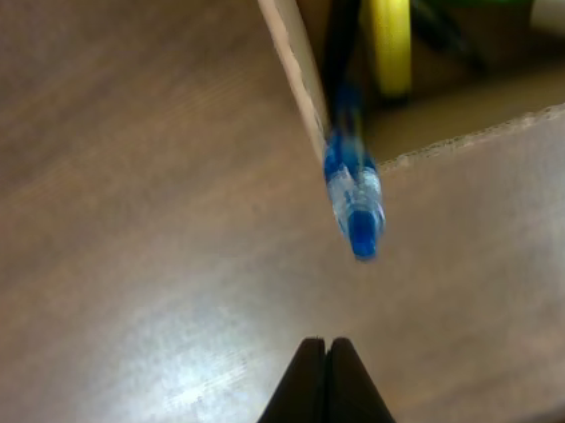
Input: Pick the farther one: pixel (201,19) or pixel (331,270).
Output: pixel (331,270)
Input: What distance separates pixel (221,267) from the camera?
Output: 0.257 m
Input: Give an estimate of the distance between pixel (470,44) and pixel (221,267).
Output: 0.177 m
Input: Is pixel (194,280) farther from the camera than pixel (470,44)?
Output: yes
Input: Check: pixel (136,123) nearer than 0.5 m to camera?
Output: yes
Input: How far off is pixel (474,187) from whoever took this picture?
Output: 0.222 m
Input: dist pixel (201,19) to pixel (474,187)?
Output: 0.161 m
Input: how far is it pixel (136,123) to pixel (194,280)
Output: 0.094 m
